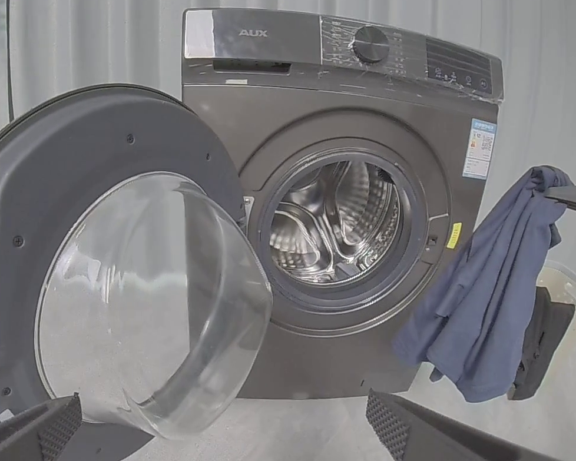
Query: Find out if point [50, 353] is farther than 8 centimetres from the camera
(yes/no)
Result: Yes
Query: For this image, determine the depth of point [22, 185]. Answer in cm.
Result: Roughly 15.2 centimetres
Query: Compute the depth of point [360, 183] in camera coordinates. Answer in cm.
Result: Roughly 86.3 centimetres
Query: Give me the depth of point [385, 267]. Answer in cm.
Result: Roughly 66.8 centimetres
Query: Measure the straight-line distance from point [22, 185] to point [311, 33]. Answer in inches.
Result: Roughly 18.0 inches
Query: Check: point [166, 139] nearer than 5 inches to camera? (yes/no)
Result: No
